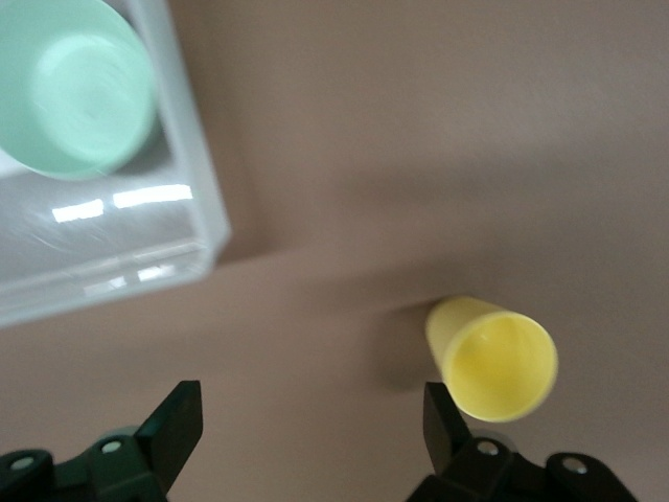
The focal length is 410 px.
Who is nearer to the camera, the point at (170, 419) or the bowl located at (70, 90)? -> point at (170, 419)
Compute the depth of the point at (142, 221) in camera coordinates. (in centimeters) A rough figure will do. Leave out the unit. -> 32
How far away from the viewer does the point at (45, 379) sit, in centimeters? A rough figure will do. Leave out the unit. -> 34
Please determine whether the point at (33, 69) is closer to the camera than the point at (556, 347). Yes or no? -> Yes.
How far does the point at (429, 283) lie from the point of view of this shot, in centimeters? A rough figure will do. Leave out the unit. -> 34
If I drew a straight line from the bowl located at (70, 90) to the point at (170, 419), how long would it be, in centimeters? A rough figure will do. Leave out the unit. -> 29
